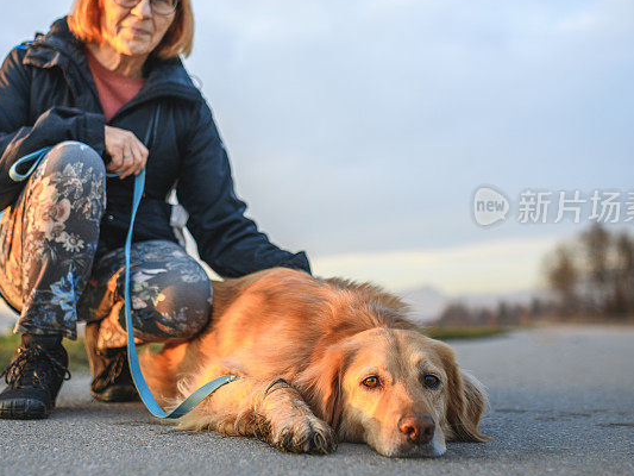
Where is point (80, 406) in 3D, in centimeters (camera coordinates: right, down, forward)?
(-110, 78, 310)

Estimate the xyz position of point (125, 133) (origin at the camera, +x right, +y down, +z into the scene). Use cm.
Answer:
(-86, -46, 296)

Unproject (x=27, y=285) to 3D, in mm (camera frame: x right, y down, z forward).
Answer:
(-1173, 192, 2680)

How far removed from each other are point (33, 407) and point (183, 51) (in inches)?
77.1

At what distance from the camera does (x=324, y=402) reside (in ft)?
8.26

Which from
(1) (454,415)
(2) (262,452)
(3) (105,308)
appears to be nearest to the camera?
(2) (262,452)

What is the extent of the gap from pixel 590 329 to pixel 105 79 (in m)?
15.6

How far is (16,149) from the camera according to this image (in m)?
2.71

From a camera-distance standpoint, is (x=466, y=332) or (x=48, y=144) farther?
(x=466, y=332)

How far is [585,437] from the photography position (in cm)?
263

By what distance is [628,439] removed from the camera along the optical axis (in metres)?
2.57

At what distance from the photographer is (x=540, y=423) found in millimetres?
3041

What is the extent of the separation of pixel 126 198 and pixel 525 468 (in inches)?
85.3

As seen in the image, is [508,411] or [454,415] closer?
[454,415]

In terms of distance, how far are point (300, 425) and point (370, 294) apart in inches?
42.1

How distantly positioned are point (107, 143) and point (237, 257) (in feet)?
3.03

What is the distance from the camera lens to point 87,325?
10.8 feet

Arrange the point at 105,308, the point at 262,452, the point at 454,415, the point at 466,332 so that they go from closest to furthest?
1. the point at 262,452
2. the point at 454,415
3. the point at 105,308
4. the point at 466,332

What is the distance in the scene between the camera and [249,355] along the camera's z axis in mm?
2811

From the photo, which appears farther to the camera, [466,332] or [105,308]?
[466,332]

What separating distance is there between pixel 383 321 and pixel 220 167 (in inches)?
51.2

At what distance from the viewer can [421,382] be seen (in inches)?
96.3

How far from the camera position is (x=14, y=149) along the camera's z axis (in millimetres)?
2712
